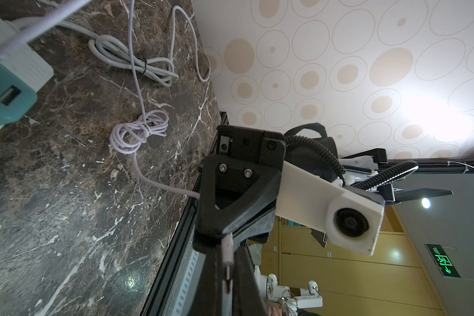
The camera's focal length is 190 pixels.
<question>Estimate depth: the teal charger. [centimetres] Leave out the unit.</question>
<answer>11.3</answer>
<question>Does pointing the jaws straight at the teal charger require an upward or a downward shift in the gripper camera image?</question>
<answer>up</answer>
<question>Left or right of the gripper: the teal charger?</question>
<answer>left</answer>
